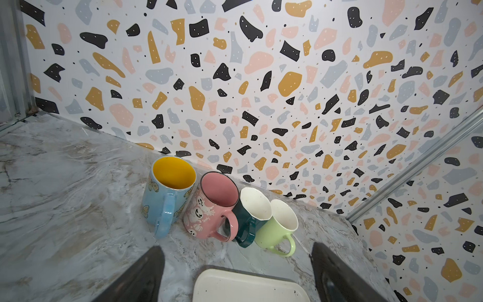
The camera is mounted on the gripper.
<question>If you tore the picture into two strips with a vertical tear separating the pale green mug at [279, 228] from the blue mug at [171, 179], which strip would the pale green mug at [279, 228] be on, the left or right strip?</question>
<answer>right</answer>
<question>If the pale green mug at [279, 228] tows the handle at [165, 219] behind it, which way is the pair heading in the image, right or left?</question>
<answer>right</answer>
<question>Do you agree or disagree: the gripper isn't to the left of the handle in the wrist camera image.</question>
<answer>agree</answer>
